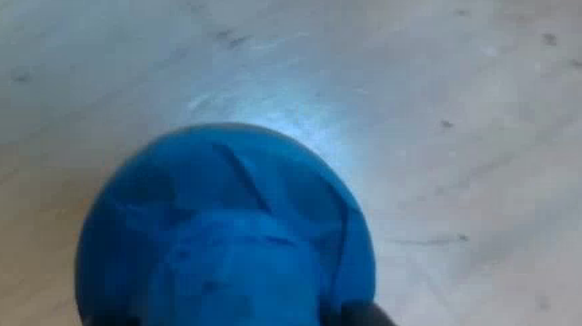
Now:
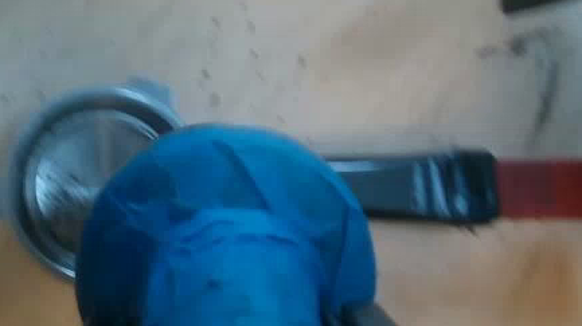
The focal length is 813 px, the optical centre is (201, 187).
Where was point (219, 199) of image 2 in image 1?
moved
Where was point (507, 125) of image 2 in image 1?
out of view
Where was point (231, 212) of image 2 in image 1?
moved
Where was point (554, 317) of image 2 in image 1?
out of view
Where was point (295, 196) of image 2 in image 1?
moved
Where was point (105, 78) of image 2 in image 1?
out of view
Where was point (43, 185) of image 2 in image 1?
out of view
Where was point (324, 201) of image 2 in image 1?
moved
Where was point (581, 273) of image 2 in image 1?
out of view
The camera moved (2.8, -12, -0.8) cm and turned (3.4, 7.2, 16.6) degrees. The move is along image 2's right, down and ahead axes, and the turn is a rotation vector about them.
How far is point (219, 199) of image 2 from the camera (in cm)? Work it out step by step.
Match in image 1: it moved, so can't triangulate
Depth by eye ~ 11.9 cm
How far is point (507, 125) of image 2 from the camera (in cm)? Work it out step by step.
Match in image 1: out of view, so can't triangulate
Depth by eye ~ 30.4 cm
